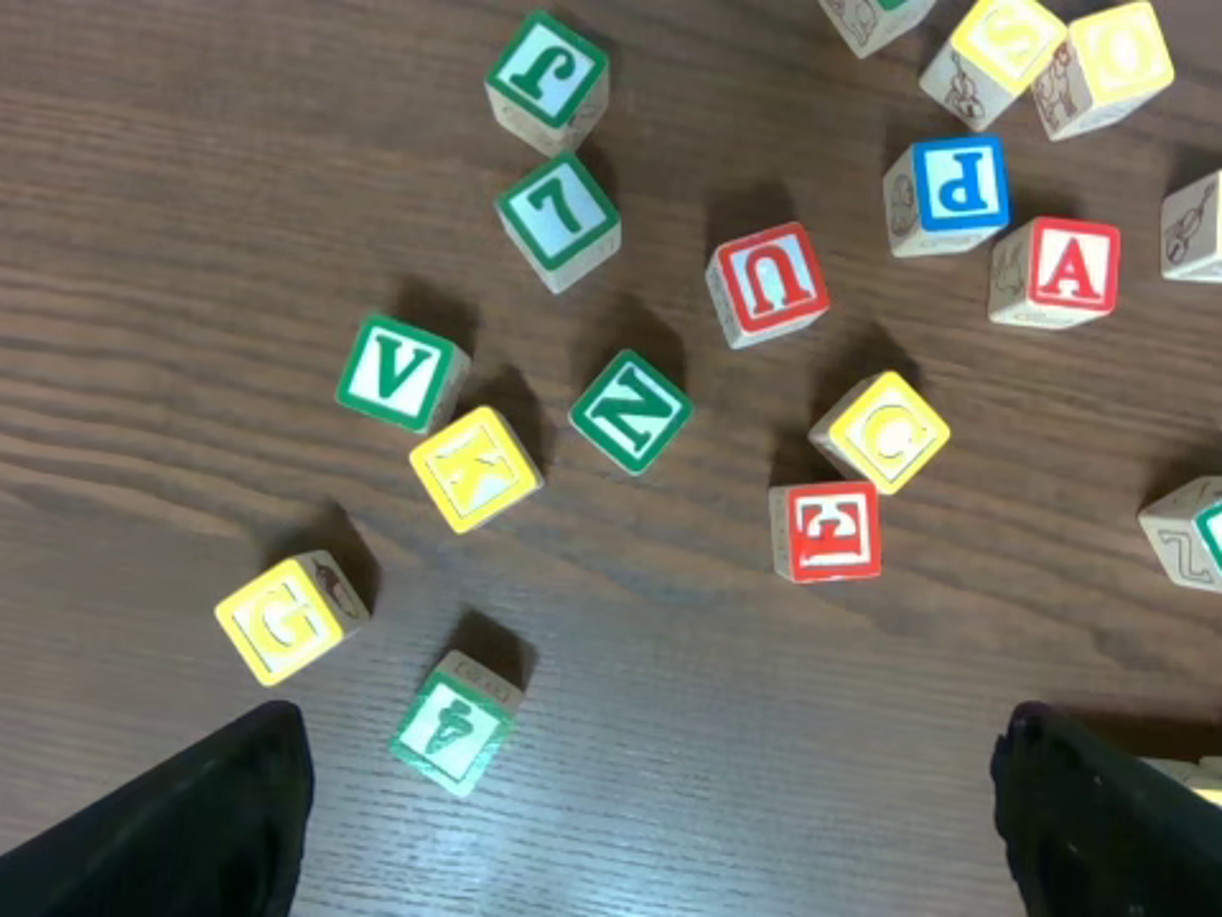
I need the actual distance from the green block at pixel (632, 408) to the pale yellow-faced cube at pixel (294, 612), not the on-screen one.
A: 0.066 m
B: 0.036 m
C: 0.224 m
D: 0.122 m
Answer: D
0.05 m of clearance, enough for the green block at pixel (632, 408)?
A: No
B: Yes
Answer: B
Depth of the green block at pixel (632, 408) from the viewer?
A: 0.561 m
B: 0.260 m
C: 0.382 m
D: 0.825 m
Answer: B
